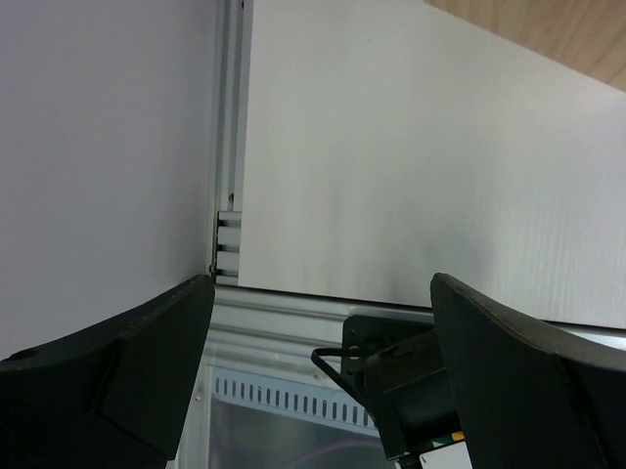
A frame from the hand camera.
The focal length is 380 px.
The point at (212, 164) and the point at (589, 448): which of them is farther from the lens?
the point at (212, 164)
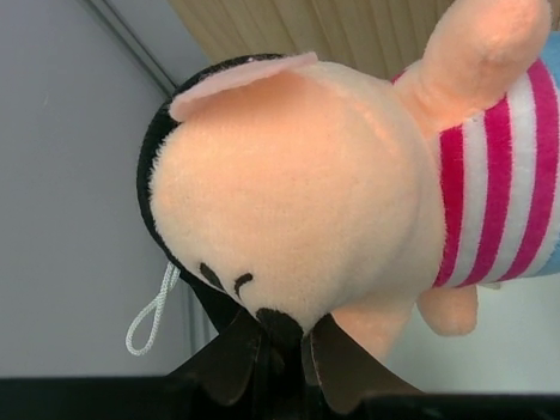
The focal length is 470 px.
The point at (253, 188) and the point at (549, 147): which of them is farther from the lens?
the point at (549, 147)
